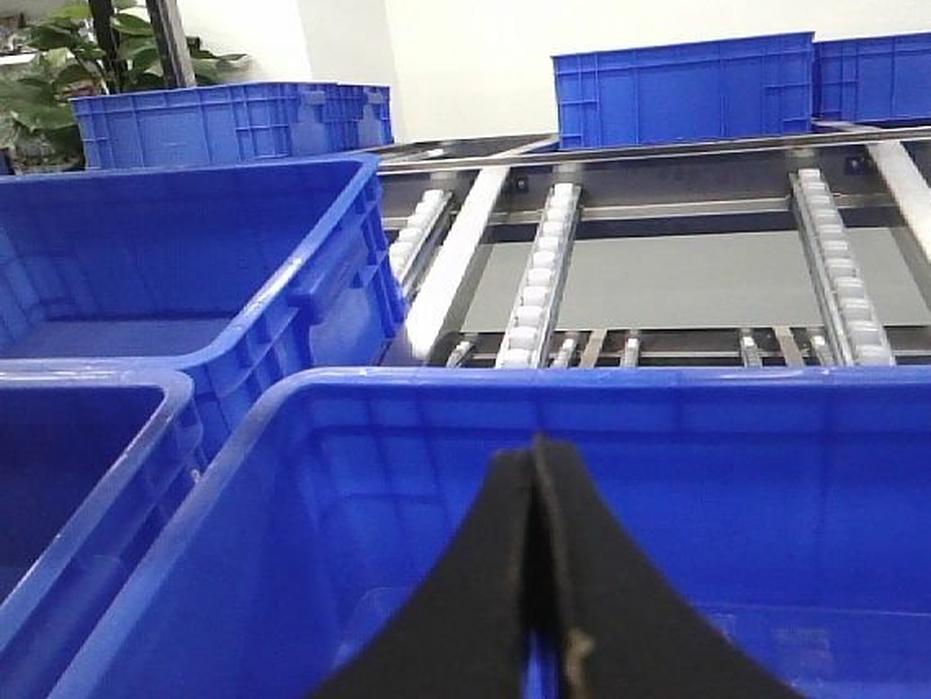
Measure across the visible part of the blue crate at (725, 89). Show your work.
True size ≈ 42.6 cm
Edge pixels: (559, 104), (810, 82)
Size in pixels = √((810 − 559)² + (104 − 82)²) = 252 px
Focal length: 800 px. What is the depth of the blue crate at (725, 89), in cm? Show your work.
Depth = focal length × true size / size in pixels = 800 × 42.6 / 252 = 135.2 cm
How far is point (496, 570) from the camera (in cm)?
8.1
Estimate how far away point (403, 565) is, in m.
0.491
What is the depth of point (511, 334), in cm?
74.6
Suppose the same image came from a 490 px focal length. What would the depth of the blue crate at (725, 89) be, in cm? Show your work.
Depth = focal length × true size / size in pixels = 490 × 42.6 / 252 = 82.8 cm
